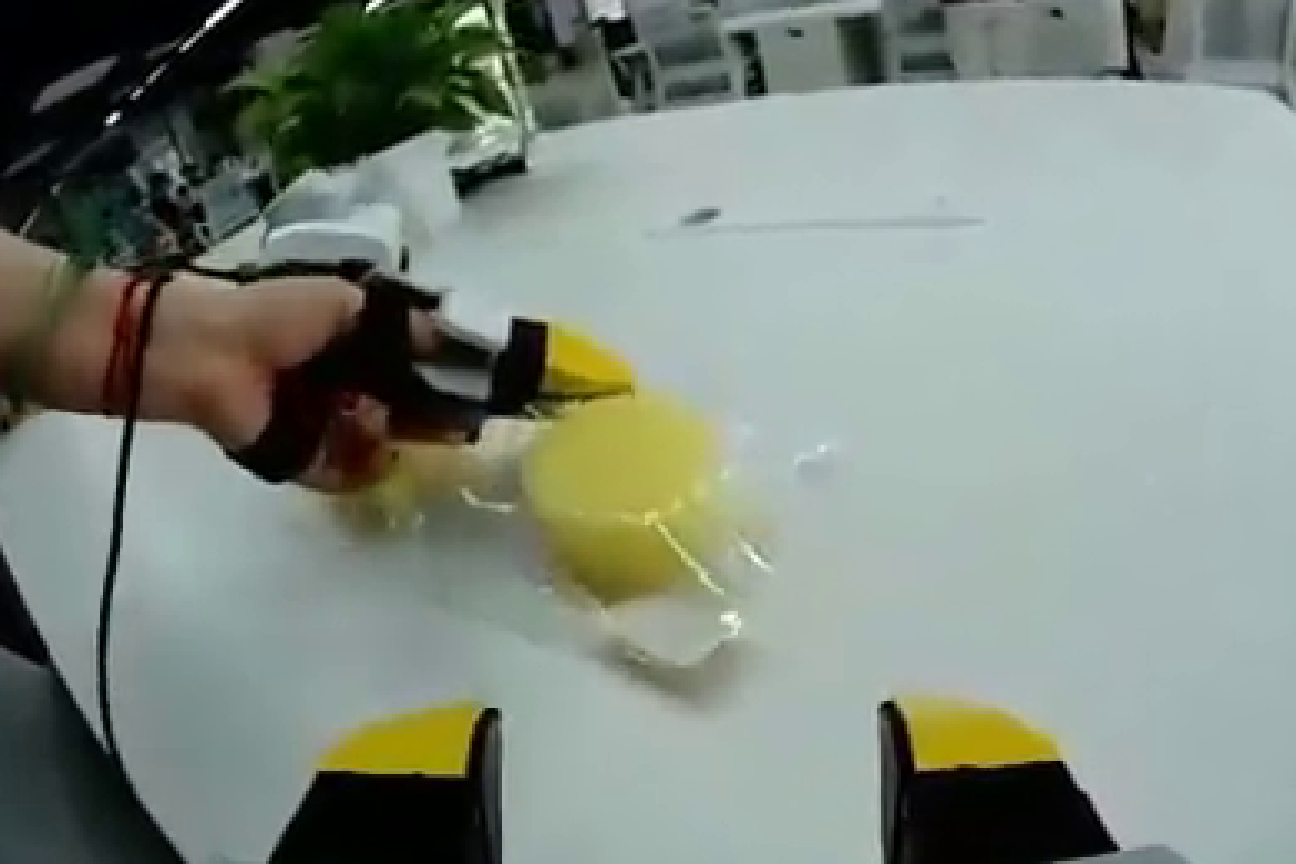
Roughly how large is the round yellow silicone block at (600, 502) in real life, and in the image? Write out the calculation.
True span ≈ 7.5 cm
Edges: (533, 516), (719, 478)
Span in the image = √((719 − 533)² + (516 − 478)²) = 190 px
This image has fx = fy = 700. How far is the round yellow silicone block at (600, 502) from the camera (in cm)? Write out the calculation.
Distance from the camera = focal length × true span ÷ span in the image = 700 × 7.5 ÷ 190 = 27.6 cm
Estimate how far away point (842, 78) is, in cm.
296.1
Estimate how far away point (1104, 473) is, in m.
0.254
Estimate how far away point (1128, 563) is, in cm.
21.5
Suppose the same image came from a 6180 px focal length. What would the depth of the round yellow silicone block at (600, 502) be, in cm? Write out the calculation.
Distance from the camera = focal length × true span ÷ span in the image = 6180 × 7.5 ÷ 190 = 243.9 cm
